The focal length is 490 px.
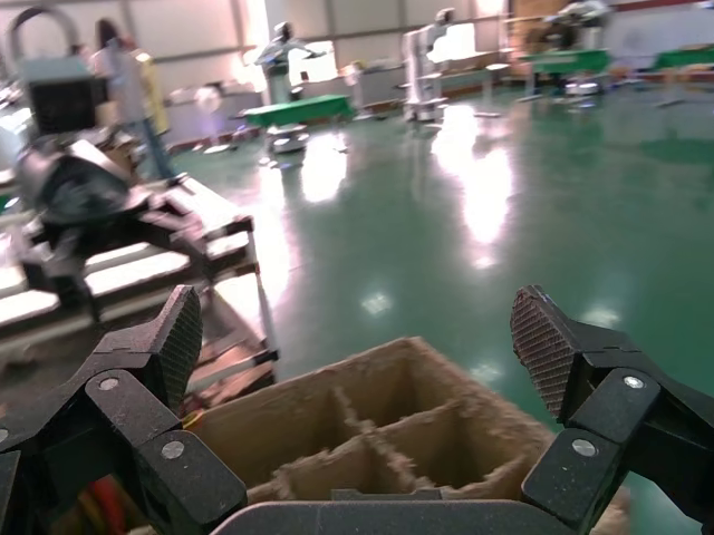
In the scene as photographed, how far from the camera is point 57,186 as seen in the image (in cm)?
36.9

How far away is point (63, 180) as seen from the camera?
37.0 cm

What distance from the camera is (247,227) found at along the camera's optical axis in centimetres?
117.1

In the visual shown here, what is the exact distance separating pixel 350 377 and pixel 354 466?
3.96 inches

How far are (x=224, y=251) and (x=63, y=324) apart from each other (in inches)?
15.56

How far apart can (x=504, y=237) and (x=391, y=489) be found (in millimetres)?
3047

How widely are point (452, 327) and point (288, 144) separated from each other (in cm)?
467.7

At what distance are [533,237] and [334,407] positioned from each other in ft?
9.884

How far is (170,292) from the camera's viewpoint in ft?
3.644

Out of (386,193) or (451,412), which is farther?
(386,193)

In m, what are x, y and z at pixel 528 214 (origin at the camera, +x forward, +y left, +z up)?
(3.624, -1.234, 0.384)

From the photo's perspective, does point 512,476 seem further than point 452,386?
No

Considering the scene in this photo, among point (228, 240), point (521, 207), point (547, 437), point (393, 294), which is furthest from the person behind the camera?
point (521, 207)

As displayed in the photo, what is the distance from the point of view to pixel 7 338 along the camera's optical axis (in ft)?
3.130

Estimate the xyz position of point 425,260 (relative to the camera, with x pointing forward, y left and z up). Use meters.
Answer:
(3.080, -0.422, 0.045)

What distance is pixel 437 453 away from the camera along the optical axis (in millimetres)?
471

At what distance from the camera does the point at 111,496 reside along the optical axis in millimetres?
422

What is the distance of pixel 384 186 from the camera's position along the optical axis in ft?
15.217

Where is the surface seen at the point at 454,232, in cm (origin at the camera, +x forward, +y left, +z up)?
(345.0, -67.2, 24.4)

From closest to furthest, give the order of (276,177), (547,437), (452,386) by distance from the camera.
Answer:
(547,437) < (452,386) < (276,177)

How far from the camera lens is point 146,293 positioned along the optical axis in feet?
3.572

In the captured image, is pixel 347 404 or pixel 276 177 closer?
pixel 347 404

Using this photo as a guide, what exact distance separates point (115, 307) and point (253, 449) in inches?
28.90
